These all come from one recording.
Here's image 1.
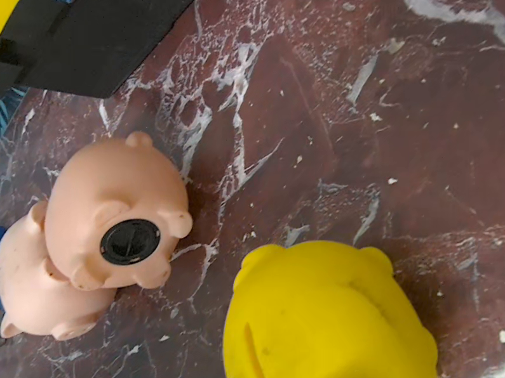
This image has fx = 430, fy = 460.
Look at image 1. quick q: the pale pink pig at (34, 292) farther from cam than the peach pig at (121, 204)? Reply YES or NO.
YES
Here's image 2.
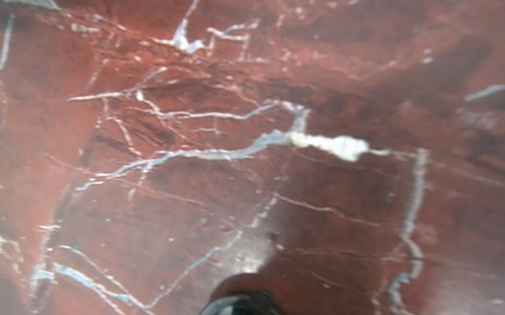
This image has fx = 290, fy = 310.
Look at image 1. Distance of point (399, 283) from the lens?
0.254 m
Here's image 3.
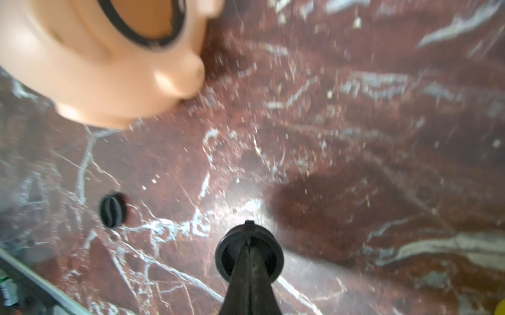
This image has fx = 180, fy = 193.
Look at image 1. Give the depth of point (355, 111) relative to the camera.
0.280 m
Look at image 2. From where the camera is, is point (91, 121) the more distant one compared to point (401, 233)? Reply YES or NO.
YES
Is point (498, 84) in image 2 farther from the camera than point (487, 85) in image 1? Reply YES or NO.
NO
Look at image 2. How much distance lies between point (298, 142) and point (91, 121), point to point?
0.077 m
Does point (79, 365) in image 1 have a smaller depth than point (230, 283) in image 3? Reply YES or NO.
NO
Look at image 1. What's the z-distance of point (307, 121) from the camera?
0.307 m
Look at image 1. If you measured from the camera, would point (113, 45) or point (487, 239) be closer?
point (487, 239)
